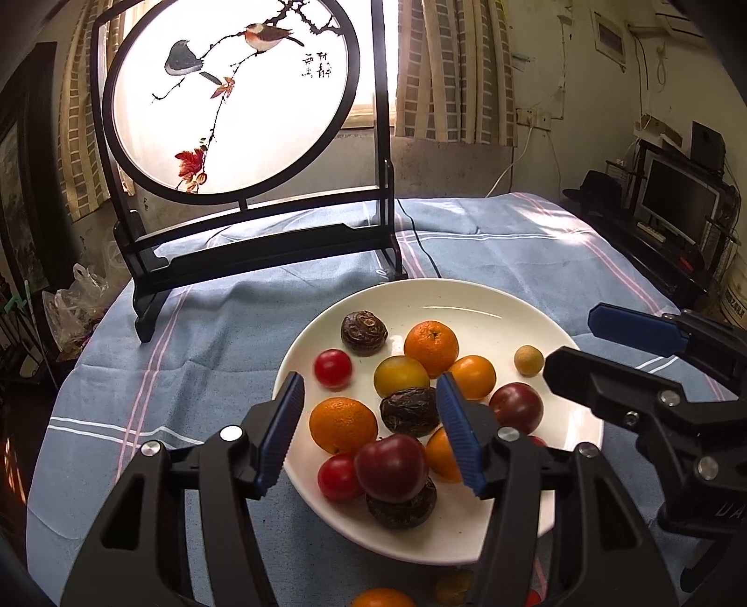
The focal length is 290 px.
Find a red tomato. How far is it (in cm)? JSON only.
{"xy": [333, 369], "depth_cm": 21.6}
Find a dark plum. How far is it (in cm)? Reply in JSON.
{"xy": [391, 467], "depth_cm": 12.1}
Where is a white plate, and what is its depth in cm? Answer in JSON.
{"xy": [490, 299], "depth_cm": 27.4}
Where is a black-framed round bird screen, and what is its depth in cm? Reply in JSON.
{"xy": [234, 98], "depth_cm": 22.0}
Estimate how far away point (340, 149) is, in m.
0.890
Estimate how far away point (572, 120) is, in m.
0.822
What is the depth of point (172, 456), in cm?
6.6
